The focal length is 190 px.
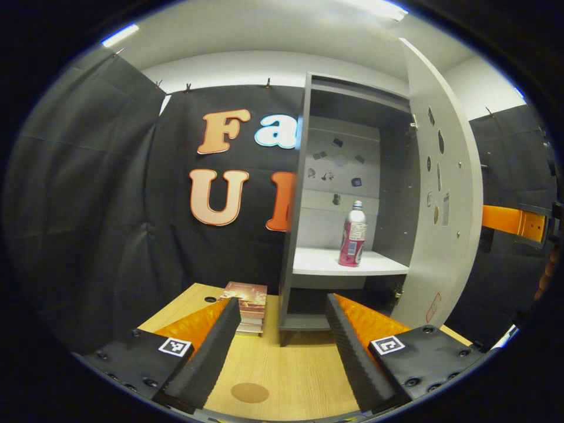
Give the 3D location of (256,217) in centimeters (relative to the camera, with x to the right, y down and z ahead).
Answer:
(-12.1, 3.3, 88.2)

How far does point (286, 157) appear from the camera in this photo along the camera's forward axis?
0.885 meters

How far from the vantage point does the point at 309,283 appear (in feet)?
2.285

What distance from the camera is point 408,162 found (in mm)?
497

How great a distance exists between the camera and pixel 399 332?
7.2cm

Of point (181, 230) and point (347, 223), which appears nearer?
point (347, 223)

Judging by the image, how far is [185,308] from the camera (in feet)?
1.999

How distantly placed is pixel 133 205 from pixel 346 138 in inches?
44.56

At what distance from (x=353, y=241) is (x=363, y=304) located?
30.4cm

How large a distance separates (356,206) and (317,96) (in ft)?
1.350

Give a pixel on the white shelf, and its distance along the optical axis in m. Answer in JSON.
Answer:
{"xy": [321, 262], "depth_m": 0.500}

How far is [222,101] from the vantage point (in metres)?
0.906

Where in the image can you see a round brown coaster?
(249, 392)

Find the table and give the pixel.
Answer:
(294,370)

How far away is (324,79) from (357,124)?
34.7cm

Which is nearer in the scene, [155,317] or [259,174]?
[155,317]

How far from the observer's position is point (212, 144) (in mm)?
896

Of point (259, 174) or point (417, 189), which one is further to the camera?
point (259, 174)

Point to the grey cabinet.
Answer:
(305, 194)

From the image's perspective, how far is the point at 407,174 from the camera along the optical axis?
502 mm

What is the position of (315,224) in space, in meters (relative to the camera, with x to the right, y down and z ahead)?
(0.128, 0.055, 0.713)
